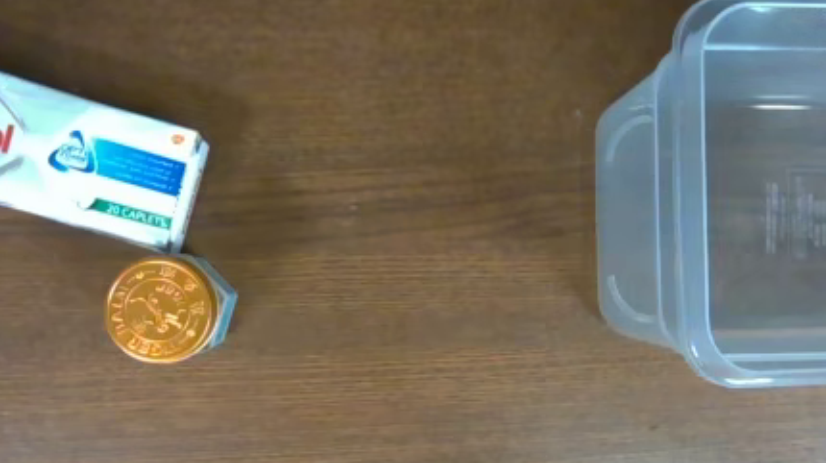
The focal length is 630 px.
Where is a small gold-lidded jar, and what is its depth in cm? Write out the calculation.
Location: (168, 310)
Opposite edges: (170, 256), (170, 362)
Apparent size = 362 − 256 = 106 px
Real size ≈ 3.8 cm
Depth = focal length × real size ÷ apparent size = 630 × 3.8 ÷ 106 = 22.6 cm
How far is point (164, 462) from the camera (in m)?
0.278
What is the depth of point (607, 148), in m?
0.299
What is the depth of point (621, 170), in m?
0.290
